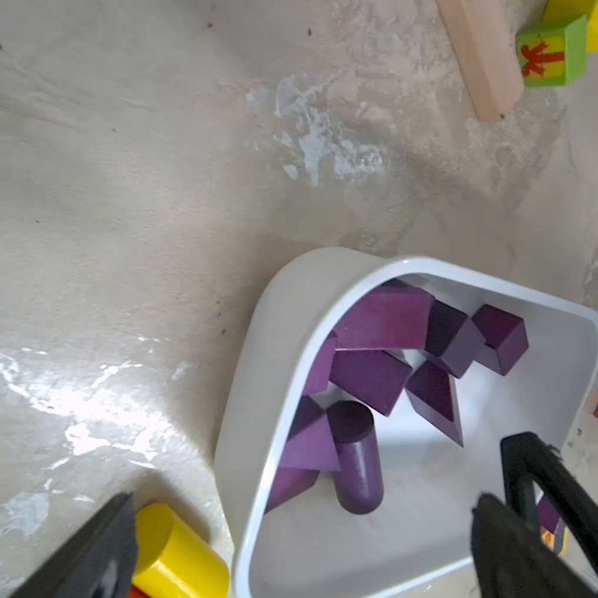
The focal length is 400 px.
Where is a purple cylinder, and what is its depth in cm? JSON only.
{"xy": [358, 482], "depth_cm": 22.3}
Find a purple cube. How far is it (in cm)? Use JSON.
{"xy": [503, 328], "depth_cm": 26.2}
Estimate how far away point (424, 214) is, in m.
0.23
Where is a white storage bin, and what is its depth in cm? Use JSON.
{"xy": [322, 561], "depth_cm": 20.2}
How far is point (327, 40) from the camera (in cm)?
17.2
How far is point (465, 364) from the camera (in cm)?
24.1
